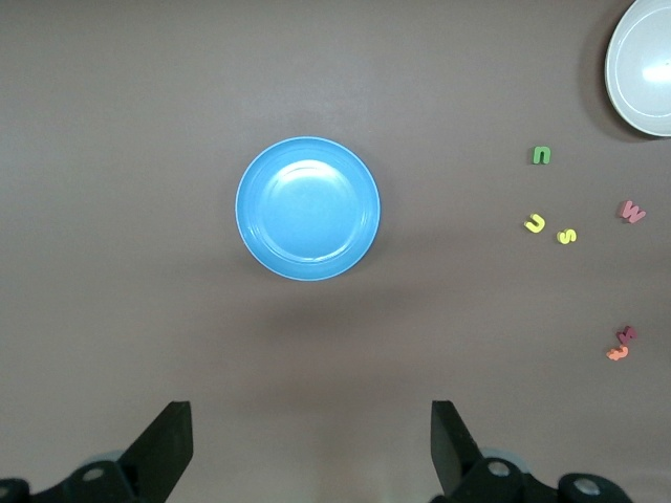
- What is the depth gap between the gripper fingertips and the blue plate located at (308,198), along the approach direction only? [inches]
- 16.4in
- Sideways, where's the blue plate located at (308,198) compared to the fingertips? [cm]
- 3.3cm to the left
